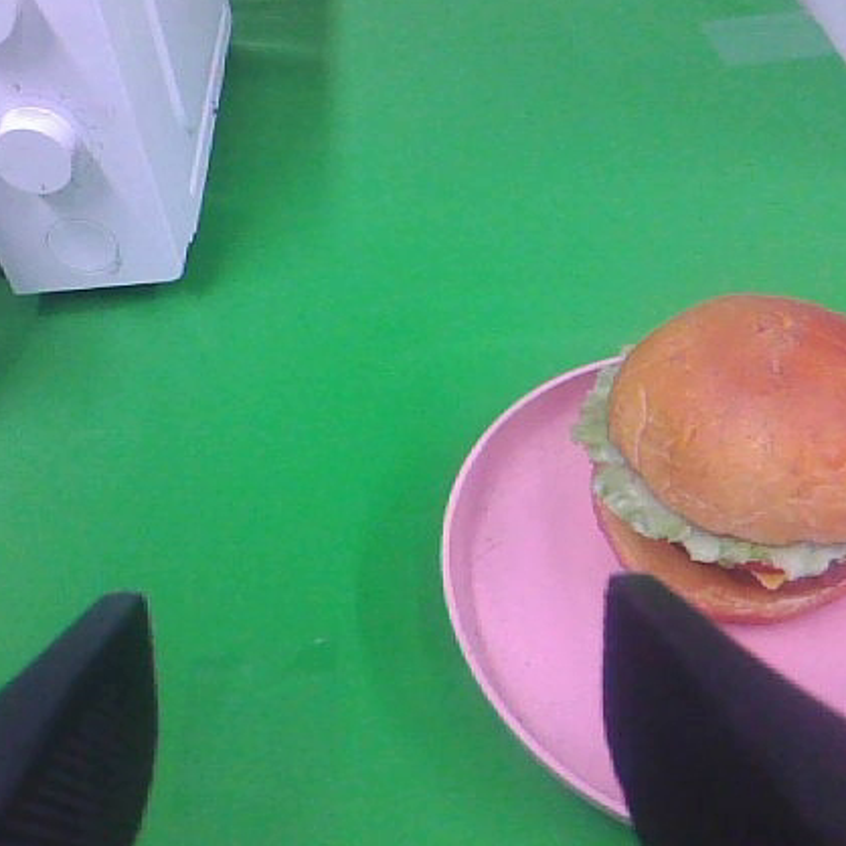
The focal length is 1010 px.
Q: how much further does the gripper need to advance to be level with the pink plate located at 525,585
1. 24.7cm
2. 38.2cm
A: 1
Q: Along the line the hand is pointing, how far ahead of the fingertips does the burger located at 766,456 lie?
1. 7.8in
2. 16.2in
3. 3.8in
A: 1
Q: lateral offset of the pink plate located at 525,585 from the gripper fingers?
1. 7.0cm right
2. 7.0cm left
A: 1
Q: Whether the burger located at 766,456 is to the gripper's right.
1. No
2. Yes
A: 2
